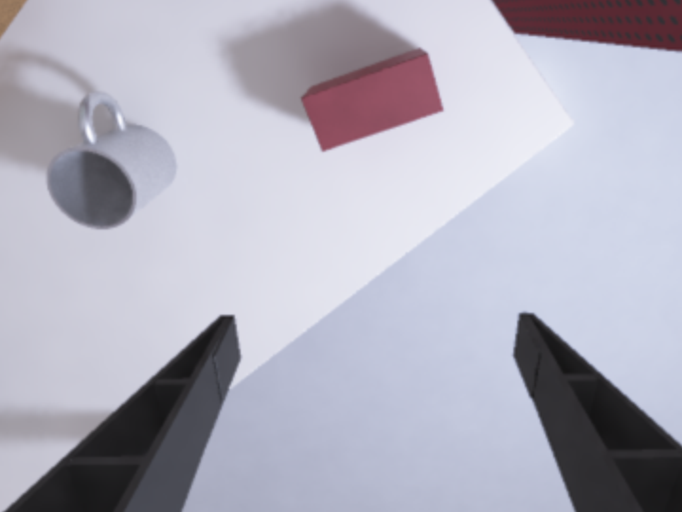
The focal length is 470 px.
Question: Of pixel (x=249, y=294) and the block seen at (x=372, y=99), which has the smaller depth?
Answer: the block seen at (x=372, y=99)

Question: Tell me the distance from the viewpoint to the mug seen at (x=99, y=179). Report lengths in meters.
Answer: approx. 0.470 meters

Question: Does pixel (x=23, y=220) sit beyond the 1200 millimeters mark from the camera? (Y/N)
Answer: N

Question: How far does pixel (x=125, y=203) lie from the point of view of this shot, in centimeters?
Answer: approx. 46.7 centimeters

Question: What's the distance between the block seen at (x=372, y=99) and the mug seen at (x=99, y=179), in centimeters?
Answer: approx. 27.7 centimeters

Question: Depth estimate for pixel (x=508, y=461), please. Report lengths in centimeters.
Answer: approx. 150.6 centimeters

